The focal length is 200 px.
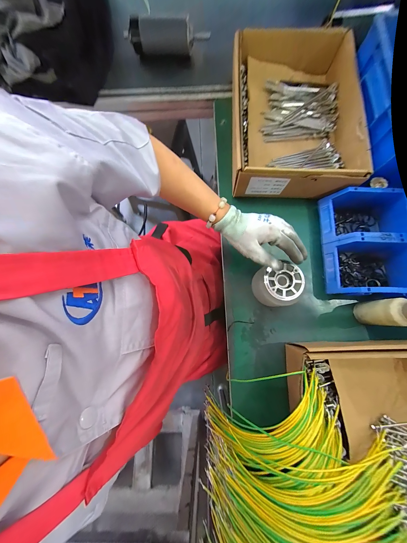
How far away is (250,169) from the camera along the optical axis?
391mm

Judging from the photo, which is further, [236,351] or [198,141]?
[198,141]

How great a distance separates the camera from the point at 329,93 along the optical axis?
0.487 m

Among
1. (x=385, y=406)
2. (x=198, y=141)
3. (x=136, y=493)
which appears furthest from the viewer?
(x=198, y=141)

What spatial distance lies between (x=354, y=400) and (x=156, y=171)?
1.604 ft

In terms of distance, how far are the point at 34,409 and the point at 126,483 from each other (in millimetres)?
1229

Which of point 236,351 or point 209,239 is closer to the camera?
point 236,351

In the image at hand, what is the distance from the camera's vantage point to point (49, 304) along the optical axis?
12.4 centimetres

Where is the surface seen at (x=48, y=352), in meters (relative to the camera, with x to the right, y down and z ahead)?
(-0.098, 0.051, 0.126)

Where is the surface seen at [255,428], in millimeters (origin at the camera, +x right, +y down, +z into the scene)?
(89, 269, 343)

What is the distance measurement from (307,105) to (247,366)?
0.614 m

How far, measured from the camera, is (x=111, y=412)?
17.6cm

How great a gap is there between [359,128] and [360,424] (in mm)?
567

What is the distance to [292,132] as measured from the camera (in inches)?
18.54

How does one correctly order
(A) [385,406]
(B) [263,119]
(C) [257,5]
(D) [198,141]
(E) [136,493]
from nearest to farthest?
1. (A) [385,406]
2. (B) [263,119]
3. (C) [257,5]
4. (E) [136,493]
5. (D) [198,141]

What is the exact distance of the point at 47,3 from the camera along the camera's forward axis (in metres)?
0.484

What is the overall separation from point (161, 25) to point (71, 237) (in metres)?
0.748

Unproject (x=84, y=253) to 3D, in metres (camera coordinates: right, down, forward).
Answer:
(-0.083, -0.013, 0.139)

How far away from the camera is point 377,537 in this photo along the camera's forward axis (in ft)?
0.881

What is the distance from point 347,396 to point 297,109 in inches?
24.23

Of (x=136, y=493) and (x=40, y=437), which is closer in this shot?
(x=40, y=437)

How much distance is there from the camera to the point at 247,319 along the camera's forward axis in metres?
0.429

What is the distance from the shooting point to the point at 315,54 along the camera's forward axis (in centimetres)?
49.0
